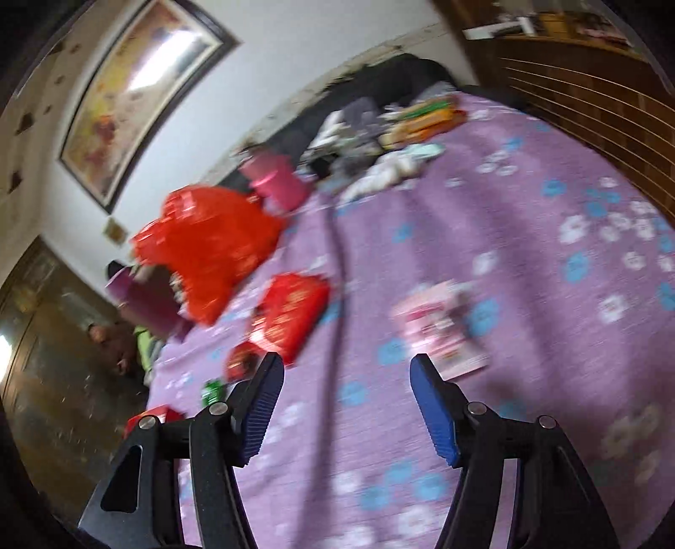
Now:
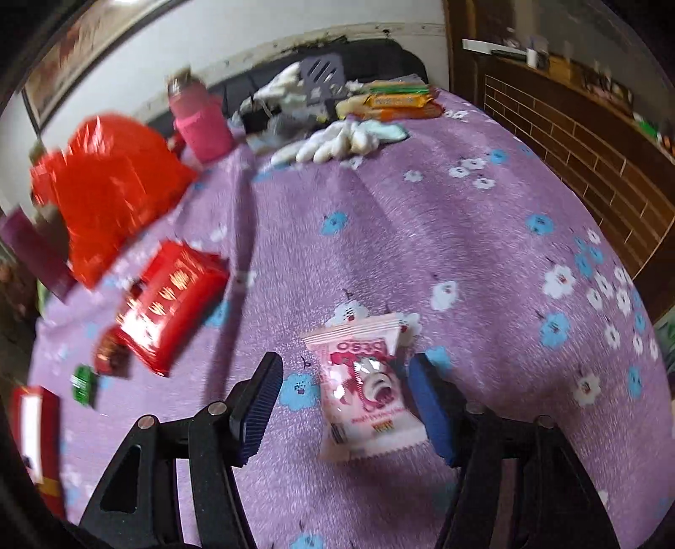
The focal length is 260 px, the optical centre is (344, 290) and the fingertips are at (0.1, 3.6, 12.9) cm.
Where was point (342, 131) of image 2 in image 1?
[391, 161]
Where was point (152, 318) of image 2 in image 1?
[277, 328]
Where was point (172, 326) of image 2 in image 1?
[294, 330]
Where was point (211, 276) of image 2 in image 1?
[320, 290]
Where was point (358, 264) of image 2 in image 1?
[425, 257]
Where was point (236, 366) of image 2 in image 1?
[346, 346]
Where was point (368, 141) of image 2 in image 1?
[413, 164]
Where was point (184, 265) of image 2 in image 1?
[296, 288]
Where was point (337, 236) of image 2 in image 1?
[408, 241]
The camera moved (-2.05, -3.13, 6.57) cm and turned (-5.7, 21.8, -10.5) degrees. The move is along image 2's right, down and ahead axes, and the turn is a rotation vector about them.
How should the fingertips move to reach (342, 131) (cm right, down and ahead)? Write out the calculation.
In image 1: (391, 161)
Lens distortion: too large to triangulate
Depth by eye ≈ 25.3 cm
Right of the camera ≈ -0.2 cm
Down from the camera ≈ -17.9 cm
Offset = (right, down, depth) − fingertips = (-0.2, -17.9, 25.3) − (0.1, 3.6, 12.9) = (-0.3, -21.5, 12.4) cm
Between the fingers? no
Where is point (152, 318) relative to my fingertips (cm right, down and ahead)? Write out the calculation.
In image 1: (277, 328)
Lens distortion: too large to triangulate
Depth by eye ≈ 16.3 cm
Right of the camera ≈ -15.1 cm
Down from the camera ≈ 2.2 cm
Offset = (right, down, depth) − fingertips = (-15.1, 2.2, 16.3) − (0.1, 3.6, 12.9) = (-15.2, -1.4, 3.4) cm
Between the fingers? no
